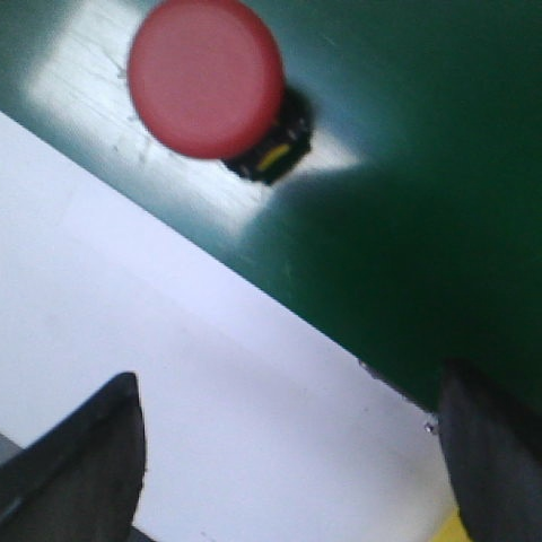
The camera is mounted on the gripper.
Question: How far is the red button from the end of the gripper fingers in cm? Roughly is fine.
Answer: 7 cm

